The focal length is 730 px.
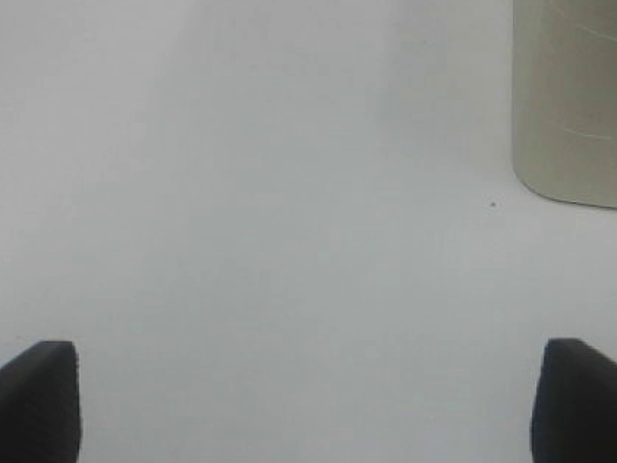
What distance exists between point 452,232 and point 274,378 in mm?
142

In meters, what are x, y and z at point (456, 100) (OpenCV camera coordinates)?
(0.104, -0.092, 0.512)

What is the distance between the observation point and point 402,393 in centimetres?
38.2

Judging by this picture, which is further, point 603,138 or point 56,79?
point 56,79

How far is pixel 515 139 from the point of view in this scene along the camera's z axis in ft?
1.516

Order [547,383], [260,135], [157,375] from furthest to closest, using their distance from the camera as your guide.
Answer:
1. [260,135]
2. [157,375]
3. [547,383]

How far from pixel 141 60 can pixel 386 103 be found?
183 millimetres

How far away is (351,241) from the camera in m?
0.439

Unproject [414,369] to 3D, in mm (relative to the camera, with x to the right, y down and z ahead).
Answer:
(56, 73, 390)

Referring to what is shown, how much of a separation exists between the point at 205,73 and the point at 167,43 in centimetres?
4.7

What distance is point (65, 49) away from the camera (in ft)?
1.790

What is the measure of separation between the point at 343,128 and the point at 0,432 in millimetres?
420

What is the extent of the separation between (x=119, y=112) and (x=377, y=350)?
248 millimetres

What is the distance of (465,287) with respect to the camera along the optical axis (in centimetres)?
42.0

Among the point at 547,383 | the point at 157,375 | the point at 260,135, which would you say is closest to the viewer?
the point at 547,383

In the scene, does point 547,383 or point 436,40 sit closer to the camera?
point 547,383

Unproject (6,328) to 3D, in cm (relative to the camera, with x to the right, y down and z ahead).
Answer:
(-16.5, 5.3, 40.5)

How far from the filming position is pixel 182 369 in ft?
1.280

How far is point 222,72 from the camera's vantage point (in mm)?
530

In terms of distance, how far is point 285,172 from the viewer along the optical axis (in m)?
0.472

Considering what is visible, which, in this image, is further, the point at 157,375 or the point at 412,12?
the point at 412,12

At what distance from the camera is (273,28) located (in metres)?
0.561

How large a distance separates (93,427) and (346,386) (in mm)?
129
